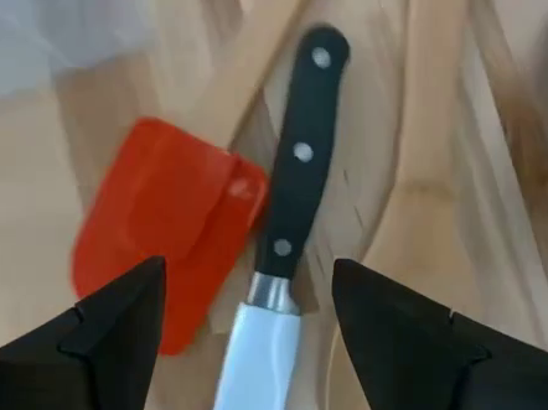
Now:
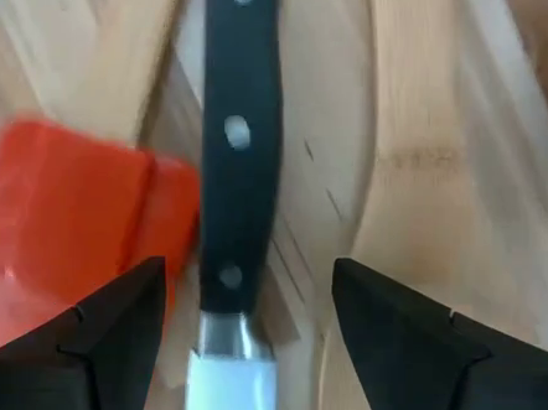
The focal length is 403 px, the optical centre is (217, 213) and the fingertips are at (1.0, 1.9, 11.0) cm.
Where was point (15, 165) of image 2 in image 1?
[138, 151]
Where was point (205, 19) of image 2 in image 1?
[290, 76]
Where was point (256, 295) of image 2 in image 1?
[296, 267]
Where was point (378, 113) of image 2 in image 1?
[399, 157]
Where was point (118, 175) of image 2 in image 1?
[212, 169]
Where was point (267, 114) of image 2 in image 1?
[323, 144]
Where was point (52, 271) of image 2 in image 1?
[152, 231]
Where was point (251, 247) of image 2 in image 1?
[298, 232]
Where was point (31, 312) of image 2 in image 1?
[132, 257]
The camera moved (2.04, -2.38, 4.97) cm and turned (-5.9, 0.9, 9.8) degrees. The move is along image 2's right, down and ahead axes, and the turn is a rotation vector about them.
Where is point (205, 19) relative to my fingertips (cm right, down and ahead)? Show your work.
Match in image 1: (290, 76)
Lens distortion: small
Corrected for the turn = (290, 76) rotated by (5.9, -0.9, -9.8) degrees = (258, 18)
Parallax in x = 258 - 205 = 53 px
Pixels from centre = 258 - 217 = 41 px
Depth = (focal length · move right - pixels from centre · move ahead) / parallax = (403 · 2.04 - 41 · 4.97) / 53 = (822.12 - 203.77) / 53 = 618.35 / 53 = 11.7 cm
Right of the camera = (x - centre x) · depth / focal length = (205 - 217) · 11.7 / 403 = -0.3 cm
Down from the camera = (y - centre y) · depth / focal length = (19 - 213) · 11.7 / 403 = -5.6 cm
Offset = (right, down, depth) - fingertips = (-0.3, -5.6, 11.7) - (1.0, 1.9, 11.0) = (-1.3, -7.5, 0.7) cm
Between the fingers? no
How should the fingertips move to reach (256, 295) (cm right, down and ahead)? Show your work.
Match in image 1: (296, 267)
Lens distortion: small
Corrected for the turn = (296, 267) rotated by (5.9, -0.9, -9.8) degrees = (293, 212)
Parallax in y = 212 - 295 = -83 px
Pixels from centre = 212 - 213 = -1 px
Depth = (focal length · move down - pixels from centre · move ahead) / parallax = (403 · (-2.38) - (-1) · 4.97) / (-83) = (-959.14 - (-4.97)) / (-83) = -954.17 / (-83) = 11.5 cm
Right of the camera = (x - centre x) · depth / focal length = (256 - 217) · 11.5 / 403 = 1.1 cm
Down from the camera = (y - centre y) · depth / focal length = (295 - 213) · 11.5 / 403 = 2.3 cm
Offset = (right, down, depth) - fingertips = (1.1, 2.3, 11.5) - (1.0, 1.9, 11.0) = (0.1, 0.4, 0.5) cm
Between the fingers? yes
